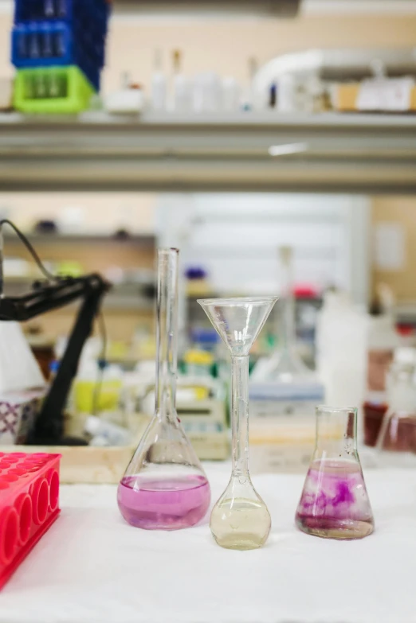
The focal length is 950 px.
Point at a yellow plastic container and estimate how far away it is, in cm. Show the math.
Position in the image: (103, 395)
Opposite edges: (75, 399), (119, 392)
Apparent span = √((119 − 75)² + (399 − 392)²) = 45 px
Real span ≈ 8.7 cm
Depth = focal length × real span / apparent span = 950 × 8.7 / 45 = 183.7 cm
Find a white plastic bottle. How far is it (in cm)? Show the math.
Position in the image: (158, 83)
Opposite edges: (158, 48), (158, 110)
Apparent span = 110 − 48 = 62 px
Real span ≈ 12.5 cm
Depth = focal length × real span / apparent span = 950 × 12.5 / 62 = 191.5 cm
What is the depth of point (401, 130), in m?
1.889
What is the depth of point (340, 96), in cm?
186.4
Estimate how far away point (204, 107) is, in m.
1.901
